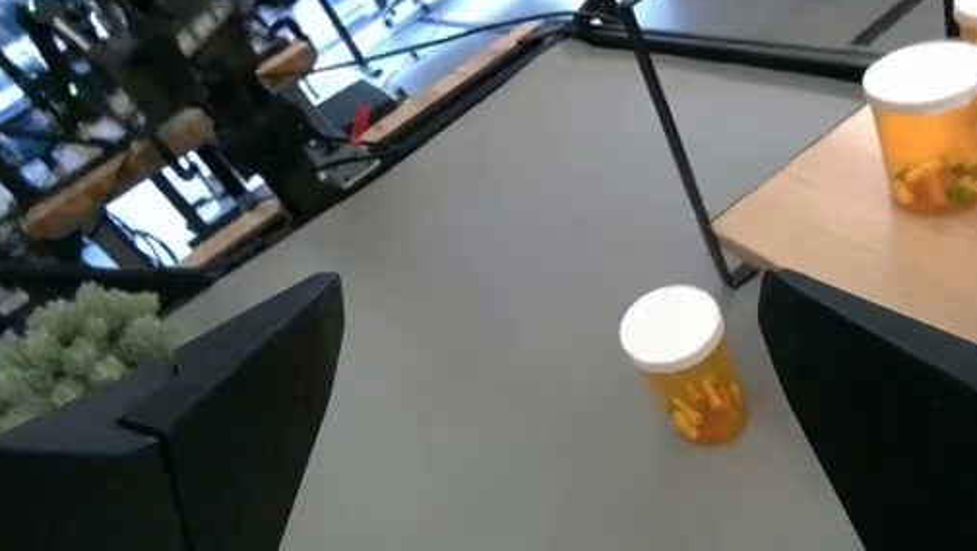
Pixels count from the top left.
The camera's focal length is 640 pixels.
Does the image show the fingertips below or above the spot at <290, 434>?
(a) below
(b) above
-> b
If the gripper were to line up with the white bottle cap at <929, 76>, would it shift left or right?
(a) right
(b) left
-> a
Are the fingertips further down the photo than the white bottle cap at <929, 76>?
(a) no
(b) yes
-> b
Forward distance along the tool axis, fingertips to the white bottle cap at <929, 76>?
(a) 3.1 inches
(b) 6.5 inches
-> b
